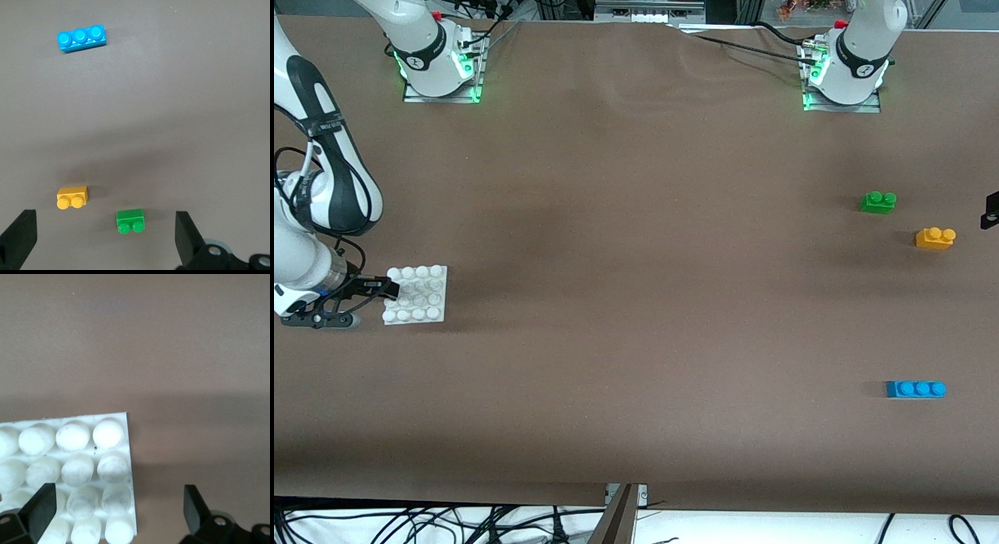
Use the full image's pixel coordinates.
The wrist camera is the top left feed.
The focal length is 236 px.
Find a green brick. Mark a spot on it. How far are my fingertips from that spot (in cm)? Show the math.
Where the fingertips would meet: pixel (107, 216), depth: about 16.4 cm
Green brick: pixel (130, 221), depth: about 54.1 cm
Forward = object depth - fingertip depth = 54.1 - 16.4 = 37.7 cm
Right of the fingertips: about 3.0 cm
Down from the fingertips: about 15.5 cm
Total distance = sqrt(forward^2 + right^2 + down^2) = sqrt(37.7^2 + 3.0^2 + 15.5^2) = 40.9 cm
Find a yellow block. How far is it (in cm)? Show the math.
Location: (72, 197)
Opposite edges: (56, 199), (87, 196)
Size in the image = sqrt((87 - 56)^2 + (199 - 196)^2) = 31 px
Real size: about 6.8 cm
Distance from the camera = focal length * real size / size in the image = 236 * 6.8 / 31 = 51.8 cm
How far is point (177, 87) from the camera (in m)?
0.530
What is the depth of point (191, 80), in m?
0.529
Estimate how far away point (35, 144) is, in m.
0.541
